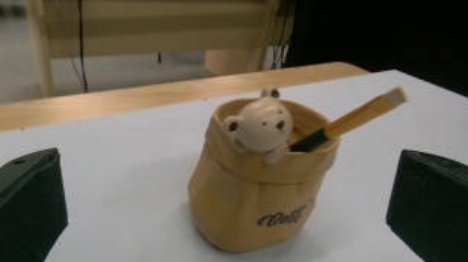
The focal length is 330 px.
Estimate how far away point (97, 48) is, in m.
1.486
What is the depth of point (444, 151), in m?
0.351
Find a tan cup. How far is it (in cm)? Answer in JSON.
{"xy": [252, 198], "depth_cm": 18.1}
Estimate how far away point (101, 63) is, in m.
2.337
